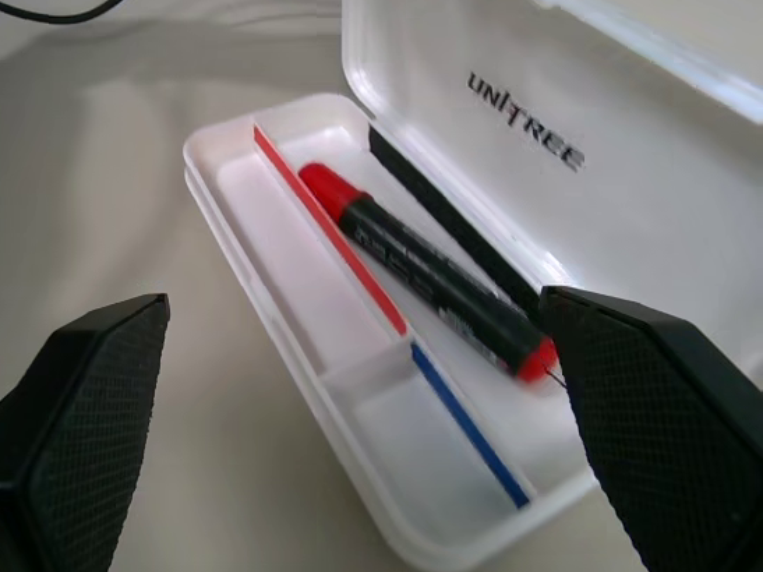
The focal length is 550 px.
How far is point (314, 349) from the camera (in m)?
0.190
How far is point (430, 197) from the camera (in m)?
0.234
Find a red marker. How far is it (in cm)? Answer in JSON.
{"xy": [479, 315], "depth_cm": 18.7}
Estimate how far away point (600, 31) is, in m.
0.137
